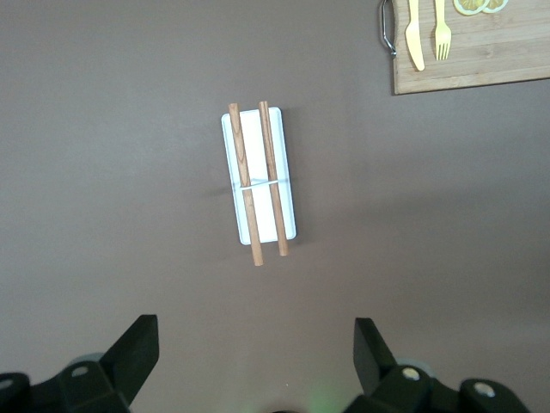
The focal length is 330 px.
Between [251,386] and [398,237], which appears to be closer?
[398,237]

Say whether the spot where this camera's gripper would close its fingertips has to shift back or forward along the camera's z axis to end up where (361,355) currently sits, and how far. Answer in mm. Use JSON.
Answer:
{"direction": "back", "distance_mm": 27}

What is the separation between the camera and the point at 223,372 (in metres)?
0.681

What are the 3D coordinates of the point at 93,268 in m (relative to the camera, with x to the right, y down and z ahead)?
(-0.354, 0.112, 0.634)

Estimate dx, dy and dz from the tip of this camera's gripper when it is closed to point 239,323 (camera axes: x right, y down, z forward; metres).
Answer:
(-0.066, 0.164, 0.497)

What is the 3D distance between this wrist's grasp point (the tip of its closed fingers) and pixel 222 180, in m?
0.469

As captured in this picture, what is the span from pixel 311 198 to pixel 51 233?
1.611 feet

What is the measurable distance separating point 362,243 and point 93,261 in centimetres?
51.5

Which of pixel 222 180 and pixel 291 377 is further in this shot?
pixel 291 377

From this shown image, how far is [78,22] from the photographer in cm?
55.6

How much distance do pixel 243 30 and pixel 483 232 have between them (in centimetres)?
57.7

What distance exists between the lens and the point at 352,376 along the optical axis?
27.03 inches

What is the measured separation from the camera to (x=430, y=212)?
0.627 metres

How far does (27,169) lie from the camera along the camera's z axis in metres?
0.598

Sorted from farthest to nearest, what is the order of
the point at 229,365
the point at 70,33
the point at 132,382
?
the point at 229,365, the point at 70,33, the point at 132,382

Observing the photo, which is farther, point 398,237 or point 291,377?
point 291,377

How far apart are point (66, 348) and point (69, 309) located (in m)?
0.085

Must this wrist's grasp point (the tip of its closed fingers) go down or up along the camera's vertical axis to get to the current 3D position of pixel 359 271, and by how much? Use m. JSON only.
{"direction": "down", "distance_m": 0.056}

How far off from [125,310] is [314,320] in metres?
0.374

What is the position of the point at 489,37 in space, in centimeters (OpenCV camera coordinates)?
(36.1, -29.4, 56.3)

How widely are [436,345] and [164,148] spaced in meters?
0.661

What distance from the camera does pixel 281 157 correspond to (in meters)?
0.595

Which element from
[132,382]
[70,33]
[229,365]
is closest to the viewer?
[132,382]

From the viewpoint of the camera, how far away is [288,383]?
0.688 m

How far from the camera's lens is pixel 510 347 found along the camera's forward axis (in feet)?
2.230

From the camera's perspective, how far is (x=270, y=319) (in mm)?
661

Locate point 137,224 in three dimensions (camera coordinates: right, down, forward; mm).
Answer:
(-263, 28, 621)
